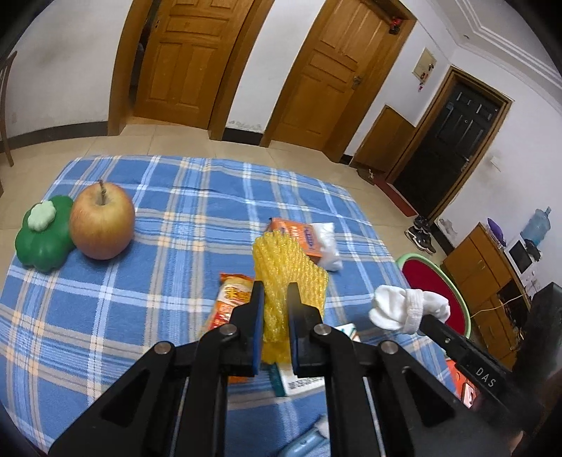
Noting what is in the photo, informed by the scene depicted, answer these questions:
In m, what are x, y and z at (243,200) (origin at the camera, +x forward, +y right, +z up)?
(0.291, -0.047, 0.043)

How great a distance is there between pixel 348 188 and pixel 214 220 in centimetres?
184.3

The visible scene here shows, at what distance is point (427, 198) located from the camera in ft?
7.372

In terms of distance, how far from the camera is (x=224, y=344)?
6.5 centimetres

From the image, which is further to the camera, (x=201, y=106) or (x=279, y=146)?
(x=279, y=146)

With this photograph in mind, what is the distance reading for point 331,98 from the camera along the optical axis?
1874 millimetres

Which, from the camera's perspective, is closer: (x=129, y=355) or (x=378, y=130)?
(x=129, y=355)

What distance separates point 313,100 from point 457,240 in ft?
7.118

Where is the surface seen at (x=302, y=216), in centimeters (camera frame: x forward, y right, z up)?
(31.5, 3.6, 2.4)

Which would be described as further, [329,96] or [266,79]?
[329,96]

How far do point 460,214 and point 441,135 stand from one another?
1.057 meters

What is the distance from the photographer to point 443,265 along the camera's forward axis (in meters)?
1.611

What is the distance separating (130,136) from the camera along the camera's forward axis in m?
1.275

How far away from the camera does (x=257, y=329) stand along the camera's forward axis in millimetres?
75

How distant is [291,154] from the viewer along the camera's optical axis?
1.974 meters

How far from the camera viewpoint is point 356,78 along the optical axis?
1.730m

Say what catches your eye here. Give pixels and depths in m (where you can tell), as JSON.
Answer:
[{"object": "apple", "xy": [102, 221], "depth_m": 0.130}, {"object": "green toy pepper", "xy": [44, 234]}, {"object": "cabinet", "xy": [481, 267]}, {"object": "blue plaid table", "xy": [105, 316], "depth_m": 0.125}, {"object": "orange snack wrapper", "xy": [230, 302]}, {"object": "yellow foam fruit net", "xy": [286, 267]}]

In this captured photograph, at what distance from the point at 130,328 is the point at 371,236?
370mm
